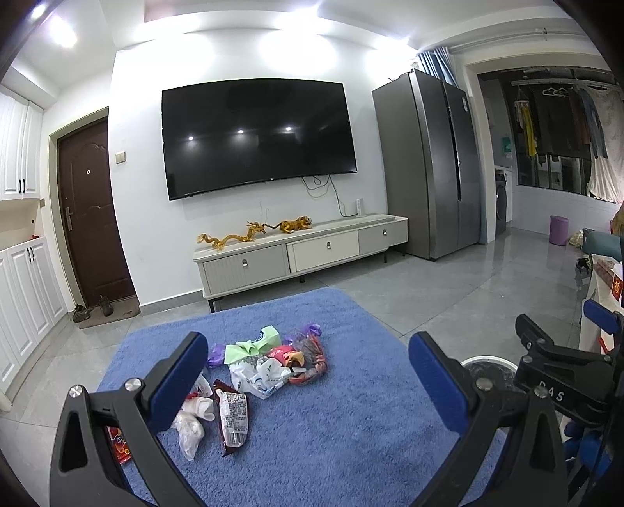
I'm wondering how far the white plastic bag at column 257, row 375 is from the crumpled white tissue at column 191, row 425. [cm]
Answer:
~12.0cm
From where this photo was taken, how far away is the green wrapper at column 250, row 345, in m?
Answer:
~0.358m
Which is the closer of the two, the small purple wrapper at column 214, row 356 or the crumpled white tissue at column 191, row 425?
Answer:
the crumpled white tissue
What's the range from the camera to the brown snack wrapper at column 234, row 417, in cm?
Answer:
~23.5cm
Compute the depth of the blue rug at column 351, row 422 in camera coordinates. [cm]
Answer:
~24.1cm
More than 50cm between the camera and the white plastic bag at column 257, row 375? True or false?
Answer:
false
